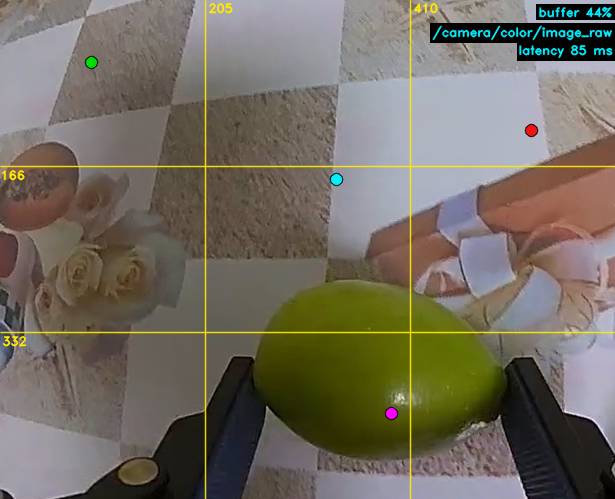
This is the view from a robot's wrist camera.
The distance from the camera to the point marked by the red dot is 14.9 centimetres.
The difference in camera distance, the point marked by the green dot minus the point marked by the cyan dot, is 5.4 centimetres.
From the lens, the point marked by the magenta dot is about 9.5 centimetres away.
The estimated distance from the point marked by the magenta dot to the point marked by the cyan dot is 8.6 centimetres.
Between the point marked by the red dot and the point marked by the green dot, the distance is 18.6 centimetres.
